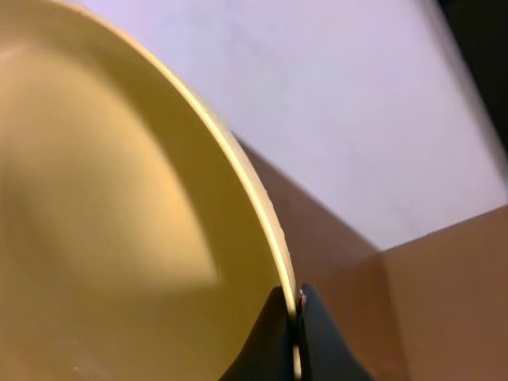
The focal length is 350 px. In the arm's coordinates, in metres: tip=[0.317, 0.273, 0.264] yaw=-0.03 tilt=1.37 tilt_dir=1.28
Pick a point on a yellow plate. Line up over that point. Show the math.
Yellow plate: pixel (117, 261)
Where the gripper would land: (156, 362)
Gap right in the image ~ -0.028 m
Gap up in the image ~ 0.025 m
Image right, in the arm's axes = (cos(yaw), sin(yaw)) = (cos(-0.03), sin(-0.03)) = (1.000, -0.030)
Image up, in the arm's axes = (-sin(yaw), cos(yaw)) = (0.030, 1.000)
Move = gap right * image right + gap up * image up = -0.028 * (1.000, -0.030) + 0.025 * (0.030, 1.000) = (-0.027, 0.026) m
Target = tip + move = (0.317, 0.273) + (-0.027, 0.026) = (0.290, 0.299) m
Distance to move = sqrt((-0.027)**2 + 0.026**2) = 0.037 m
Lined up before moving (within 0.02 m)? 0.037 >= 0.02, so no
